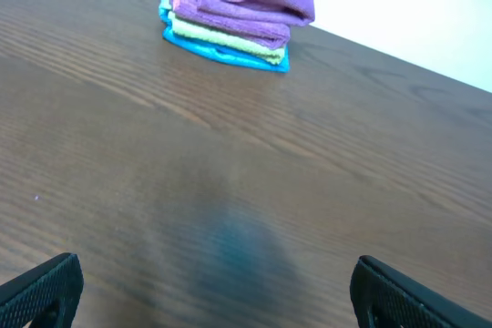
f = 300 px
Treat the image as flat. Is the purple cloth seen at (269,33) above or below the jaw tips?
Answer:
In the image, the purple cloth seen at (269,33) is above the jaw tips.
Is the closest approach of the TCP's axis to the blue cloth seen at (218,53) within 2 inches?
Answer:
yes
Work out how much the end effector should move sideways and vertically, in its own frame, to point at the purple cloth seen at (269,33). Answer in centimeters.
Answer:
Move 6.8 centimeters right and 5.8 centimeters up.
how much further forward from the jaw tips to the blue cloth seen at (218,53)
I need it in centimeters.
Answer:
About 33.2 centimeters, forward only.
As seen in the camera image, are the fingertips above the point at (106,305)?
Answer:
Yes.
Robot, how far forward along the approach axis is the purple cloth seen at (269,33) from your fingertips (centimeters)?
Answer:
That'd be 32.3 centimeters.
